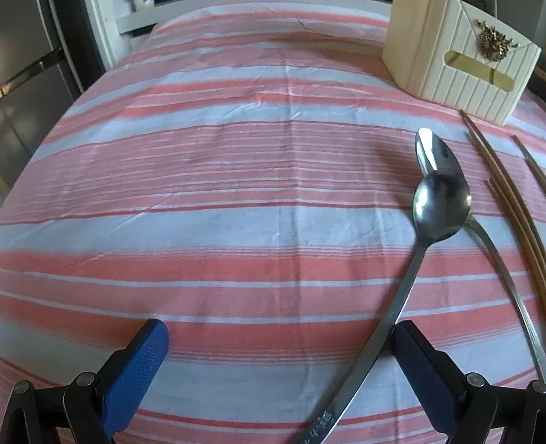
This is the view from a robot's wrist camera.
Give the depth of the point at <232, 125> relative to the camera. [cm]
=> 19.1
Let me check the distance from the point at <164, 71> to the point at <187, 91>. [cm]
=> 8.4
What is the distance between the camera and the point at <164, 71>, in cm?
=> 26.8
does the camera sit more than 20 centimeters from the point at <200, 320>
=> no
